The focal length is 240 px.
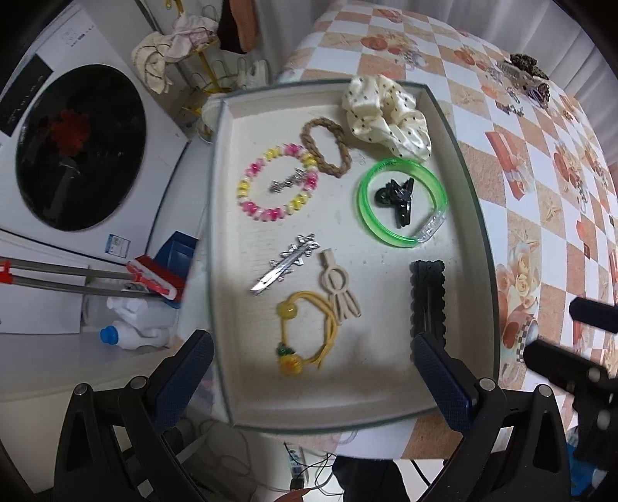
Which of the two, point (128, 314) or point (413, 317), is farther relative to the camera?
point (128, 314)

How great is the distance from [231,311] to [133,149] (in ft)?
2.556

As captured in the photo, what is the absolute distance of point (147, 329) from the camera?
64.2cm

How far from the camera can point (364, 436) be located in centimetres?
16.4

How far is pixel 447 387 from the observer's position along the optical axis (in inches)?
2.91

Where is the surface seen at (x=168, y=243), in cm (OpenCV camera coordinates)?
(-55.2, -8.1, 80.4)

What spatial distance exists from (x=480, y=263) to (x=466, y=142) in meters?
0.148

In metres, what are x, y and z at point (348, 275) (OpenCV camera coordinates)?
(0.029, 0.009, 0.181)

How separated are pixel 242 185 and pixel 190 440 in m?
0.941

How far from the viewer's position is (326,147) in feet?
0.651

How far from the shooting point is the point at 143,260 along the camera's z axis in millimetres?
696

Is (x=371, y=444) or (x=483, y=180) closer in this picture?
(x=371, y=444)

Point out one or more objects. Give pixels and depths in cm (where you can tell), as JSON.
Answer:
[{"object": "black scalloped clip", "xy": [428, 297], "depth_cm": 17.3}, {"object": "yellow hair tie", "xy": [309, 328]}, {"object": "beige clip", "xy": [340, 286], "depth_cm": 17.9}, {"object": "cream dotted scrunchie", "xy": [386, 116]}, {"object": "brown braided band", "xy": [325, 146]}, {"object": "bottle", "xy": [131, 328], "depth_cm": 59.1}]

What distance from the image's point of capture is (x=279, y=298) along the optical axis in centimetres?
18.2

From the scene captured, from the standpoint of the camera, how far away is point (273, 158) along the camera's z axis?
0.200 m

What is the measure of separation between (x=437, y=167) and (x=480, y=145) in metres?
0.088

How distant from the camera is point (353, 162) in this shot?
0.195 meters

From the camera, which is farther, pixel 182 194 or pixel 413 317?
pixel 182 194
